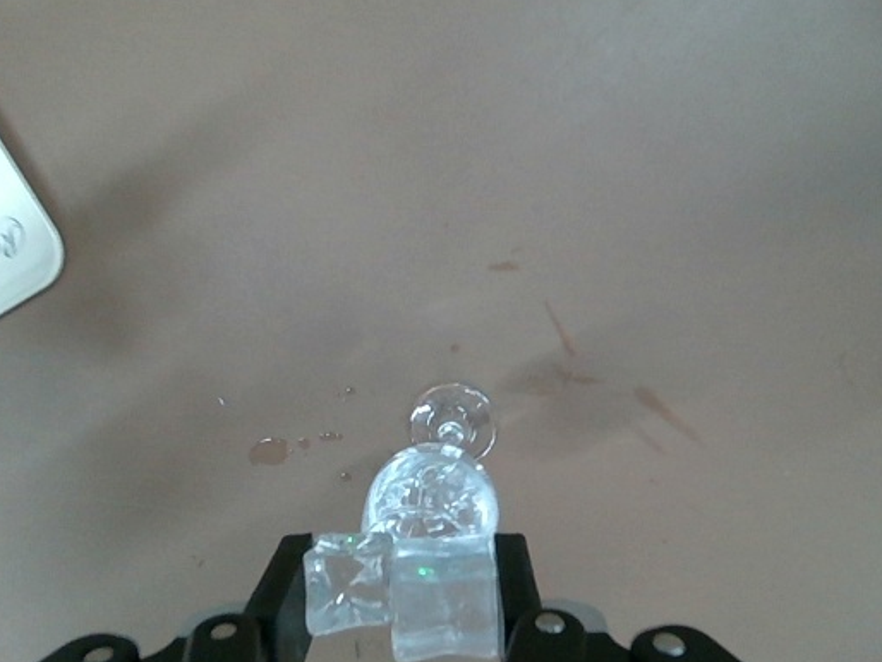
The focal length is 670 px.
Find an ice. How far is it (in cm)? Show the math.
Location: (345, 563)
Endpoints: (348, 534), (348, 628)
Span in the image = 628 - 534 = 94 px
Real span ≈ 2.0 cm
Distance = focal length × real span / span in the image = 670 × 2.0 / 94 = 14.3 cm
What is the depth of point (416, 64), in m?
0.472
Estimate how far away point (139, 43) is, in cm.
49.0
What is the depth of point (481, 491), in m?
0.202
